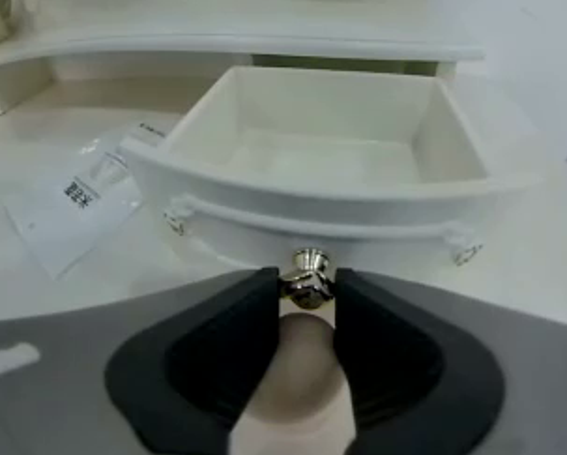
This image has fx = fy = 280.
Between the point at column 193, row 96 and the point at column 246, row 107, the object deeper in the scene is the point at column 193, row 96.
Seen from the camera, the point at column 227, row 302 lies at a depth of 8.7 centimeters.
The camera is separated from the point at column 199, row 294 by 9.2 centimeters.
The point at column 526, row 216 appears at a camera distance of 15.8 centimeters.
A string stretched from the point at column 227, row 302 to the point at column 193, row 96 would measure 25.7 centimeters.
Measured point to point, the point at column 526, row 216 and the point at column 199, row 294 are 20.3 centimeters apart.
